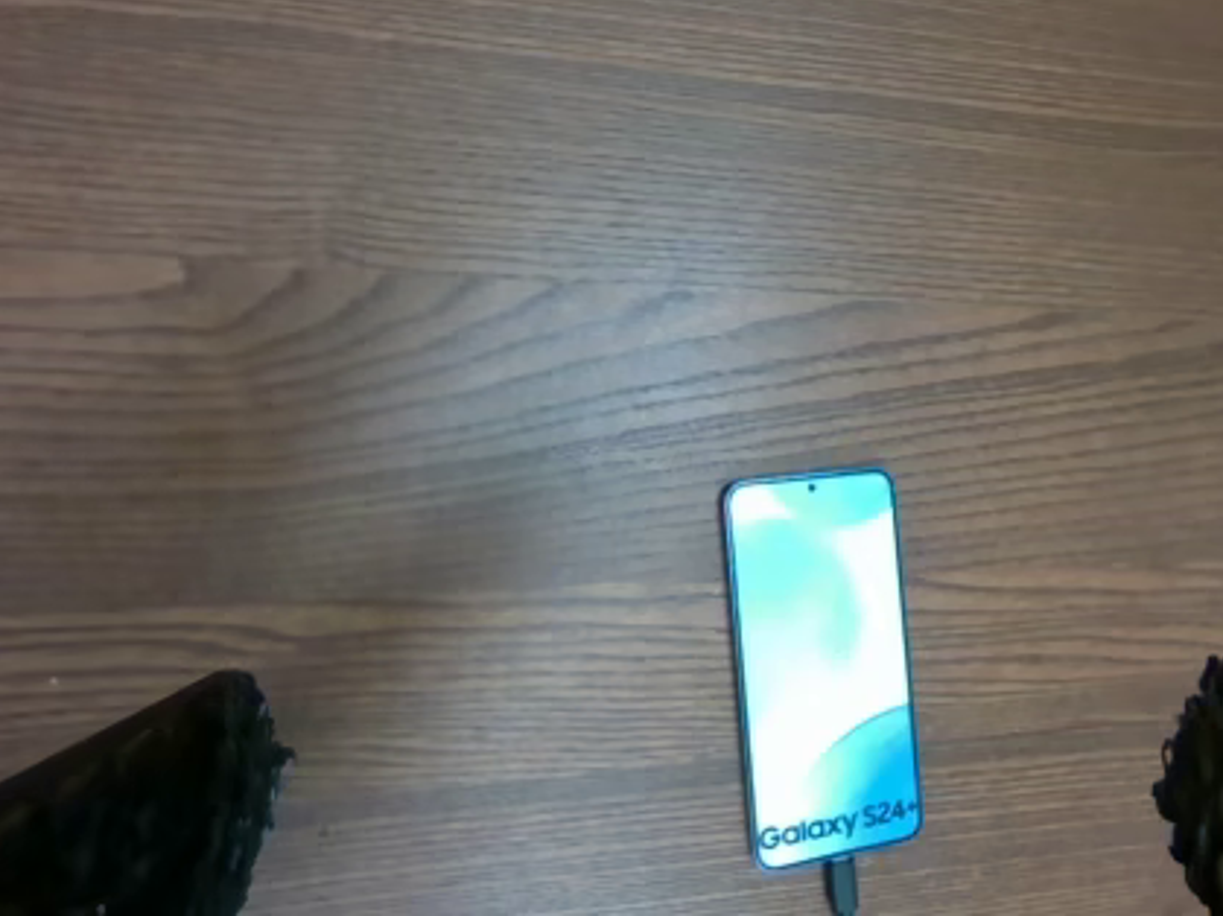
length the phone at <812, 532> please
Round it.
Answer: 6 in.
